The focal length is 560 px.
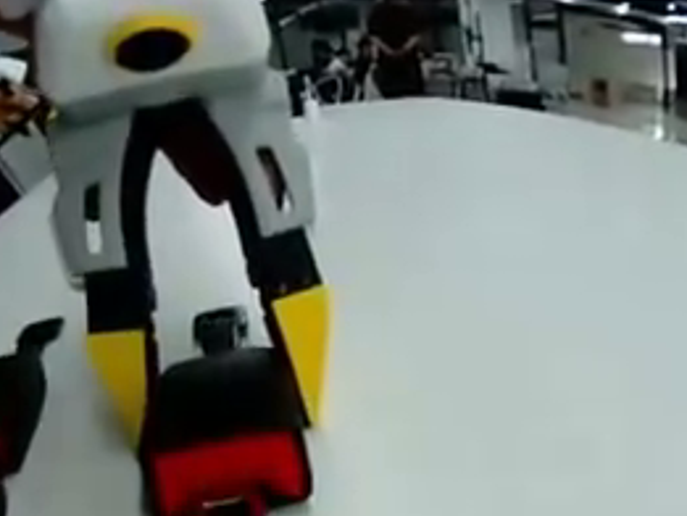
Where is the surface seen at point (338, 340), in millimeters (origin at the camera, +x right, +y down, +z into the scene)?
(-2, 39, 261)

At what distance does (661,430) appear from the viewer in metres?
0.182

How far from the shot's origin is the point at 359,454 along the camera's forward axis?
7.16 inches

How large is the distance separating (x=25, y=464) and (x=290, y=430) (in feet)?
0.391

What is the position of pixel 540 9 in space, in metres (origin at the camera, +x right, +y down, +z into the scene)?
(2.321, -2.941, 5.656)

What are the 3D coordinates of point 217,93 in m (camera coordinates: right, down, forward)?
(-0.041, -0.058, 0.184)

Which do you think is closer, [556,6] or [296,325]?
[296,325]

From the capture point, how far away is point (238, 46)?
0.503ft

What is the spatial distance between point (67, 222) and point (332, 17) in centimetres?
665.9

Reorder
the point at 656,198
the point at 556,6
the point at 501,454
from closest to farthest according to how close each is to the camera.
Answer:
the point at 501,454 → the point at 656,198 → the point at 556,6

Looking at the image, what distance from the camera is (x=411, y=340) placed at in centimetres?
25.6

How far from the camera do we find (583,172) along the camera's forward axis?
623mm

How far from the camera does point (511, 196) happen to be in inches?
19.97

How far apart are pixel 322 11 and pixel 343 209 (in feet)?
20.860

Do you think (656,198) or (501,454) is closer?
(501,454)

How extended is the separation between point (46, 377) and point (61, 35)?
172mm

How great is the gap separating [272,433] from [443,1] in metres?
6.739

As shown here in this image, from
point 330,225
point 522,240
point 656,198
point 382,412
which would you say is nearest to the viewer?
point 382,412

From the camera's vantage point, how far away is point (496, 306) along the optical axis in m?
0.288

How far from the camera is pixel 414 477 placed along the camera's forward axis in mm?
169

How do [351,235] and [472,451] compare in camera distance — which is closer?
[472,451]

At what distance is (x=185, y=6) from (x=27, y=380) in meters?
0.172

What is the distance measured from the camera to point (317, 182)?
0.605 m
